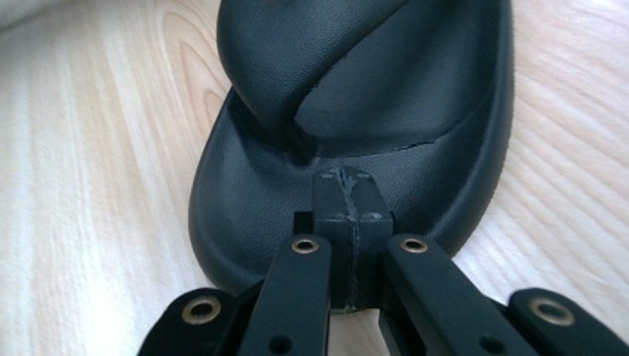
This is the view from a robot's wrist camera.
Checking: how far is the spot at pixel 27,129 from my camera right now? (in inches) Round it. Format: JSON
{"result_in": 7}

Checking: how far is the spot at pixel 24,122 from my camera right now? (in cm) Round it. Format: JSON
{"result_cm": 19}

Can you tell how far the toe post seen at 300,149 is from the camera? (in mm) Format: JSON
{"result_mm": 119}

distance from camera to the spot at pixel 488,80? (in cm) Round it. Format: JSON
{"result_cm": 12}

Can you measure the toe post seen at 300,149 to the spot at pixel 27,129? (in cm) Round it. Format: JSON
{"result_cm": 17}

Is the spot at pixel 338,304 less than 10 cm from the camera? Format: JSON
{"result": true}

